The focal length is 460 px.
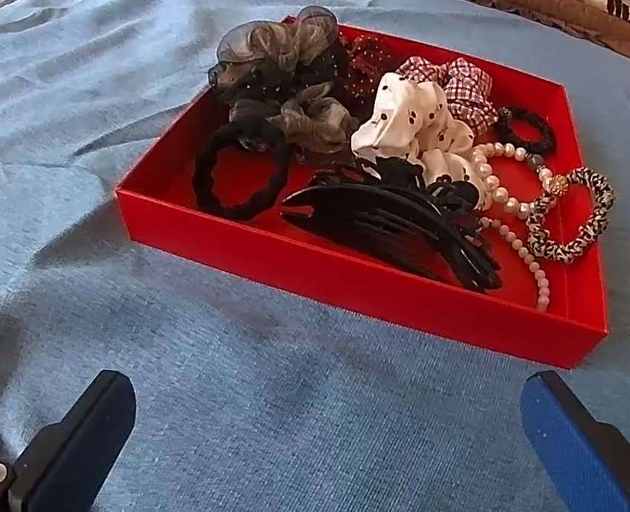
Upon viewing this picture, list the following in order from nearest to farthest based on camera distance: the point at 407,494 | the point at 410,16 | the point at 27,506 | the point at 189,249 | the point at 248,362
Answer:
the point at 27,506, the point at 407,494, the point at 248,362, the point at 189,249, the point at 410,16

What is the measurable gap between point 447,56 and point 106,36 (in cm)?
32.6

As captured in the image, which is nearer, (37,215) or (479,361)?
(479,361)

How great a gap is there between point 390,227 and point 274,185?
6.2cm

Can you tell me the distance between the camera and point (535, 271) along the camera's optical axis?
0.23 m

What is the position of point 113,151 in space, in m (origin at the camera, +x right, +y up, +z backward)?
(-0.130, 0.066, -0.270)

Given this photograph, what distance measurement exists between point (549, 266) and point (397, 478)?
0.14m

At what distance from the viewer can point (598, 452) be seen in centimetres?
7.0

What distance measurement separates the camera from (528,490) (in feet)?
0.52

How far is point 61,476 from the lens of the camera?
6.9 cm

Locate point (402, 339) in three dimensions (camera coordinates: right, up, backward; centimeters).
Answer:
(4.0, -3.8, -20.4)

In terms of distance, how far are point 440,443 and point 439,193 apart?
11.8cm

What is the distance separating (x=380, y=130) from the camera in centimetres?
22.0

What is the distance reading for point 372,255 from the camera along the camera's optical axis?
22.9cm

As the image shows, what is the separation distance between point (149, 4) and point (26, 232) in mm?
323

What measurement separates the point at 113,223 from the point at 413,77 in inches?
8.47

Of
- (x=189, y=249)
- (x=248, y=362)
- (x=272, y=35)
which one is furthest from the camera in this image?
(x=272, y=35)

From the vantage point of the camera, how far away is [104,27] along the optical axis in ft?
1.30

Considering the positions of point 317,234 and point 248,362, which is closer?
point 248,362

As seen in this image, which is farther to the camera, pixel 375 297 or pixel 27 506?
pixel 375 297

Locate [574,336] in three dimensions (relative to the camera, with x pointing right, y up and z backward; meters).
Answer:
(0.114, -0.037, -0.177)

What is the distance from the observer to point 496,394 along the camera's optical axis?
18.7 cm

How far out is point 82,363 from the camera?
183mm
